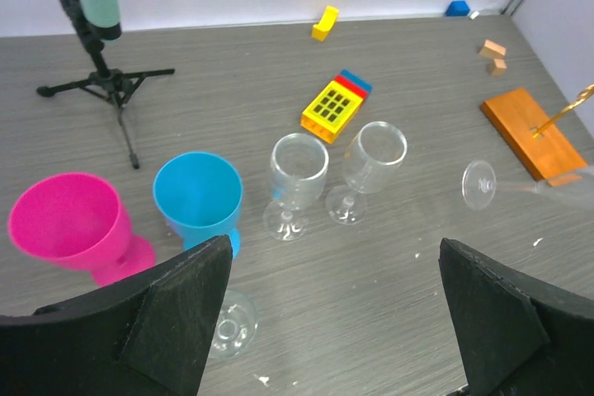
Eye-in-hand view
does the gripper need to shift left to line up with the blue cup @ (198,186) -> Yes.
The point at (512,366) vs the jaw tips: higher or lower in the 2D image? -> Lower.
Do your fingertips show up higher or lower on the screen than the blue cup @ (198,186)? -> Lower.
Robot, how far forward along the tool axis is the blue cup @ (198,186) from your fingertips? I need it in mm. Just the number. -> 189
